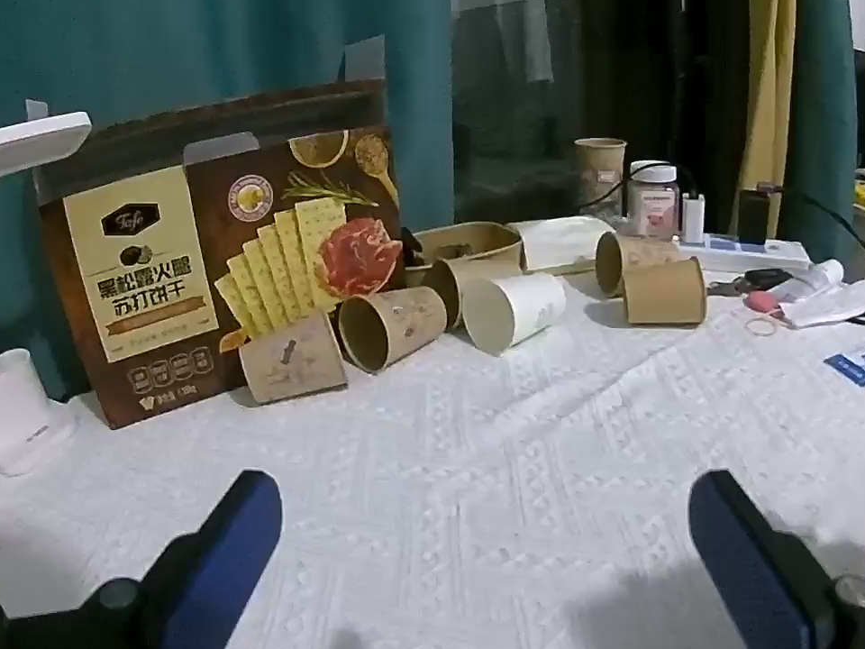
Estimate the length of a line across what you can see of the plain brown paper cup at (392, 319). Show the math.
True size ≈ 6.2 cm
Endpoints: (388, 292), (398, 360)
Size in pixels = √((398 - 388)² + (360 - 292)²) = 69 px
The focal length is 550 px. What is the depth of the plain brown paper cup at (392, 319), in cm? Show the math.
Distance from the camera = focal length × true size / size in pixels = 550 × 6.2 / 69 = 49.4 cm
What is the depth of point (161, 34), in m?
0.427
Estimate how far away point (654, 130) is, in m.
1.211
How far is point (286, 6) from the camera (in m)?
0.503
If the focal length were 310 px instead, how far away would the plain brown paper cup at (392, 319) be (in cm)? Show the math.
Distance from the camera = focal length × true size / size in pixels = 310 × 6.2 / 69 = 27.9 cm
